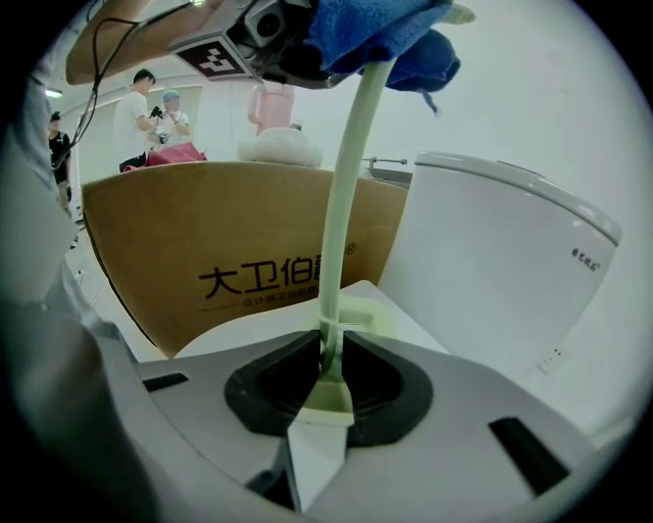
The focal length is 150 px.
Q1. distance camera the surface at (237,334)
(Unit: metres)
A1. about 0.21m

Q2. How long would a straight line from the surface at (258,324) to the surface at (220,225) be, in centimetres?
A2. about 19cm

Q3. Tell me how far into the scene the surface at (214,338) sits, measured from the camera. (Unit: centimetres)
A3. about 19cm

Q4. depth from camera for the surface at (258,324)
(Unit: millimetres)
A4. about 230mm

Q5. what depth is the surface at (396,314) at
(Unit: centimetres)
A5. about 27cm

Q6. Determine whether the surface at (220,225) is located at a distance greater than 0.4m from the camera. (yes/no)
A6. no

